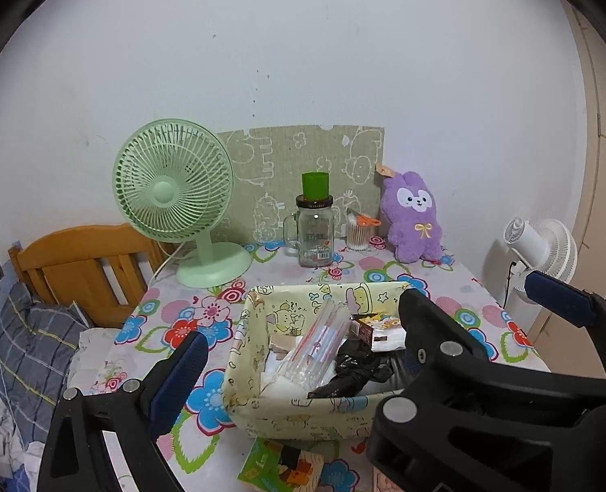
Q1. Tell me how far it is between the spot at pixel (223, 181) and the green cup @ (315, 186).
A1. 16.9 centimetres

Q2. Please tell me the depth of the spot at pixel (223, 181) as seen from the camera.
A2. 36.7 centimetres

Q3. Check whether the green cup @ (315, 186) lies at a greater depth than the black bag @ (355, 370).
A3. yep

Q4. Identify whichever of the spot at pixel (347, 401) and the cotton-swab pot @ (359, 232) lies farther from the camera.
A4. the cotton-swab pot @ (359, 232)

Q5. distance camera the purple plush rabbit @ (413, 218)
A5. 49.8 centimetres

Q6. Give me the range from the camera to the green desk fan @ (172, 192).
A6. 33.2 centimetres

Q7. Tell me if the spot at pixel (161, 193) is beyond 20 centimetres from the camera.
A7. yep

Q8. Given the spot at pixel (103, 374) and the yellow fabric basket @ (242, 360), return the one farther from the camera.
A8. the spot at pixel (103, 374)

